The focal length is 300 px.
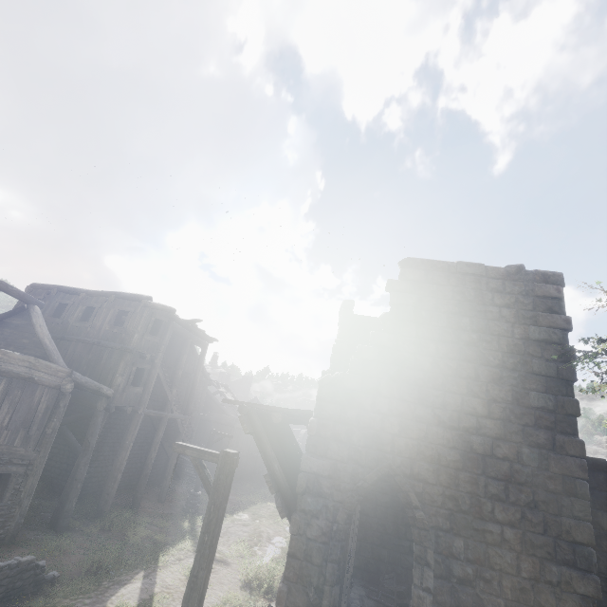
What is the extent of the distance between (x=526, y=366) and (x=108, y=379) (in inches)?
672

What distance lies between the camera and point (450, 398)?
7.41 meters

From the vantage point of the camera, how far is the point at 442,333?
8031mm

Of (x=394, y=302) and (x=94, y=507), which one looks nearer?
(x=394, y=302)

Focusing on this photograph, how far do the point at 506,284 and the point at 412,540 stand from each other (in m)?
9.54

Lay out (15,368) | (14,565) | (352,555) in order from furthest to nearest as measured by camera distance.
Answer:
(15,368)
(14,565)
(352,555)

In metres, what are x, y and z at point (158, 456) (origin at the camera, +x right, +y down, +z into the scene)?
(-10.22, 10.83, 21.45)

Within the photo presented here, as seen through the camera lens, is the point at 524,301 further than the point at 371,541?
No

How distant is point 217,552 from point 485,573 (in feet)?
39.9

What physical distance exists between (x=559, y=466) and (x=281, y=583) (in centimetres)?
650

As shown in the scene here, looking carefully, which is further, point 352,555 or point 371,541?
point 371,541

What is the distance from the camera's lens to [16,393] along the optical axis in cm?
1062

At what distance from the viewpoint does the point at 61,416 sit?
1195 centimetres

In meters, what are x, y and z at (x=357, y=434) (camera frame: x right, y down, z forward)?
(1.30, 3.19, 7.37)

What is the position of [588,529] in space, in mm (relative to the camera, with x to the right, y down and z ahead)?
(5774, 4583, 6148)

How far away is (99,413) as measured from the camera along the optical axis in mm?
13664

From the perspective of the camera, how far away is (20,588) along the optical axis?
27.0 ft

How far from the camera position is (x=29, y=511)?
41.7 feet

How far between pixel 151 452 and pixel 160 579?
8.36m

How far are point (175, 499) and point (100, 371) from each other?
35.2 ft

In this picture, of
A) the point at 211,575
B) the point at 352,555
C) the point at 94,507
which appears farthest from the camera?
the point at 94,507

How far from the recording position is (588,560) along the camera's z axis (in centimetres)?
597

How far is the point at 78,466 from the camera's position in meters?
12.9
